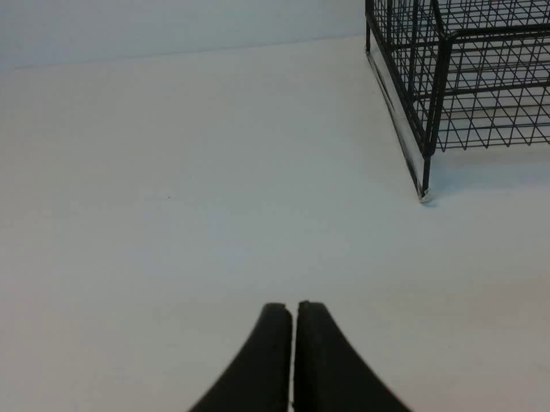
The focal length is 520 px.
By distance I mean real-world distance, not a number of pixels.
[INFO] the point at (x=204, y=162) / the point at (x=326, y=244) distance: 0.14m
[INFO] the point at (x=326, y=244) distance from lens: 0.33m
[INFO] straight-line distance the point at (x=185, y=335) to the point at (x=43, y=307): 0.09m
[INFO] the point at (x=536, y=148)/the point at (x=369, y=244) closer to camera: the point at (x=369, y=244)
